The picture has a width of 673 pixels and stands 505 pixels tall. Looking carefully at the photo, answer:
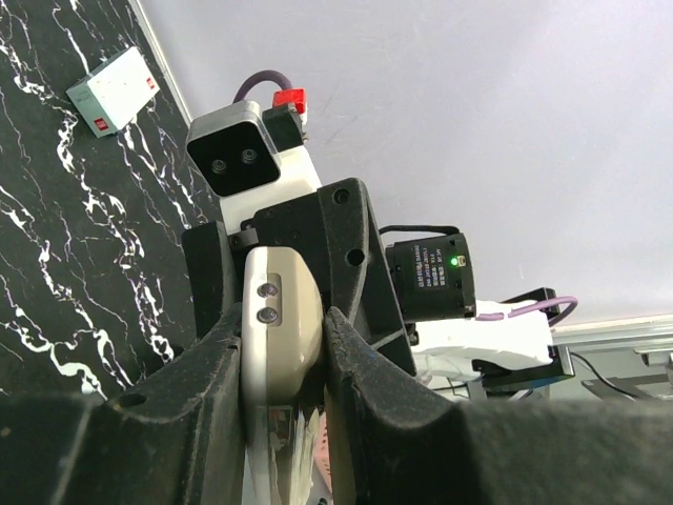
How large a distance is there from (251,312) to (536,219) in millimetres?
710

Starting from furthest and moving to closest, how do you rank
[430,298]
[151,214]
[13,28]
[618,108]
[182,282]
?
[618,108], [182,282], [151,214], [13,28], [430,298]

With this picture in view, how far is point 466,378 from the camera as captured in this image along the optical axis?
534 millimetres

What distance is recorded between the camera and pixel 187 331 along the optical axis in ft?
1.847

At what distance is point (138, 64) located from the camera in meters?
0.509

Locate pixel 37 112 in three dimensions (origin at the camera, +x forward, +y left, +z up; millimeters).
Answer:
(401, 281, 132)

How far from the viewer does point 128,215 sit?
497mm

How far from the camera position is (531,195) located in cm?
71.5

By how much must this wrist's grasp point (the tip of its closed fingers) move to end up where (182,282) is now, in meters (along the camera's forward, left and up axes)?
(0.424, 0.183, -0.020)

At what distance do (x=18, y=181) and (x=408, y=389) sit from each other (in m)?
0.417

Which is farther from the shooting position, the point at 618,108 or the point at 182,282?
the point at 618,108

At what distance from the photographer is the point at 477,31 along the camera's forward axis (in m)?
0.598

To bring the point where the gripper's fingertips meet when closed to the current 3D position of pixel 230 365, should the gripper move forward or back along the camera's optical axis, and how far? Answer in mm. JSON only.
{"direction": "back", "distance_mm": 56}

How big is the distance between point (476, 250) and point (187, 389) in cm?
75.4

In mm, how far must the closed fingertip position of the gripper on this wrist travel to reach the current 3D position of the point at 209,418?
80

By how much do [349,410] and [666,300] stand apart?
0.895 meters

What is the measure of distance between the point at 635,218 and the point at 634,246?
52 millimetres

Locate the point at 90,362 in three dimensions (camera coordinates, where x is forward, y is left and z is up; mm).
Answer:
(408, 233, -104)

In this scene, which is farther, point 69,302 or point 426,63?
point 426,63

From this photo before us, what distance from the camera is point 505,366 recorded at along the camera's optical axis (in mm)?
484

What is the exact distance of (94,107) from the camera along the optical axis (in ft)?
1.467

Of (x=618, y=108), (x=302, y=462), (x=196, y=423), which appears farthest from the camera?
(x=618, y=108)

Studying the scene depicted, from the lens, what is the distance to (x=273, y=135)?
0.236m

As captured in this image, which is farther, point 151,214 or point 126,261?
point 151,214

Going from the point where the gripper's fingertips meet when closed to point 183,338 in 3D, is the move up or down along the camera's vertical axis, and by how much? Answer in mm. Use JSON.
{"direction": "down", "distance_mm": 88}

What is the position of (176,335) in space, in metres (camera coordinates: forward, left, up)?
(0.540, 0.197, -0.101)

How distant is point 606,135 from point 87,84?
0.649 metres
